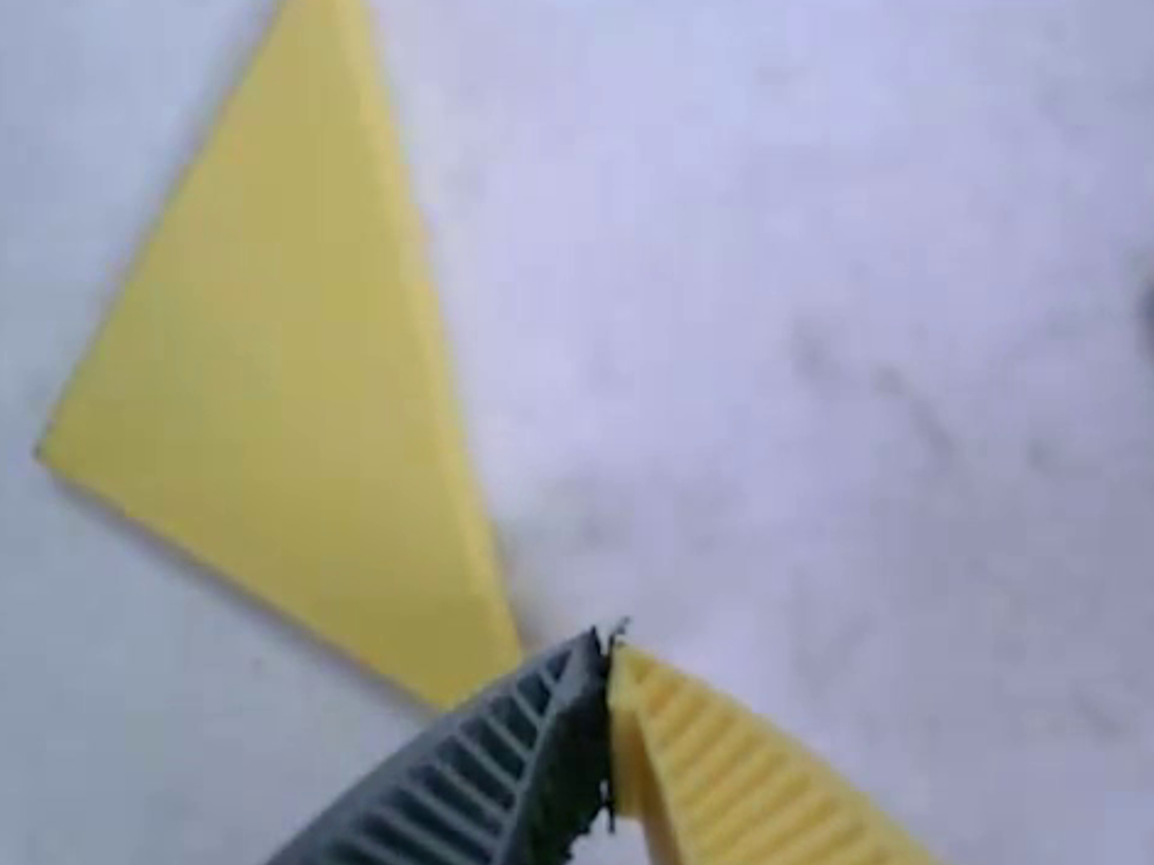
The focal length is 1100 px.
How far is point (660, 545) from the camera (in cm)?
13.9
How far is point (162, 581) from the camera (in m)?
0.139
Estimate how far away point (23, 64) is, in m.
0.128
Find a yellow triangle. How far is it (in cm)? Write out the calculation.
Position in the image: (258, 405)
Endpoints: (62, 398), (434, 310)
Size in pixels = √((434 - 62)² + (398 - 310)²) = 382 px
Real size ≈ 4.4 cm
Distance from the camera = focal length · real size / size in pixels = 1100 · 4.4 / 382 = 12.7 cm
